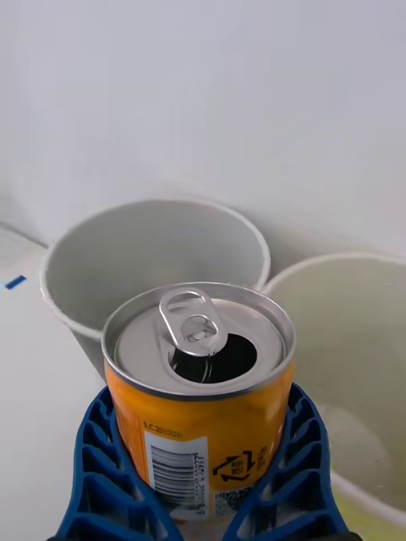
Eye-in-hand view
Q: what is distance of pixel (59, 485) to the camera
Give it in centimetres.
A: 35.9 centimetres
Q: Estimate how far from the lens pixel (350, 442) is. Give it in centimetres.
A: 36.9 centimetres
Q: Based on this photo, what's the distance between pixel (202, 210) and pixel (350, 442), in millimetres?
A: 309 millimetres
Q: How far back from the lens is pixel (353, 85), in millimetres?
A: 249 millimetres
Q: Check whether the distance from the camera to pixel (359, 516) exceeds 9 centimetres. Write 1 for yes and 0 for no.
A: 1
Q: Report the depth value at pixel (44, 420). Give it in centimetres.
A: 41.4 centimetres
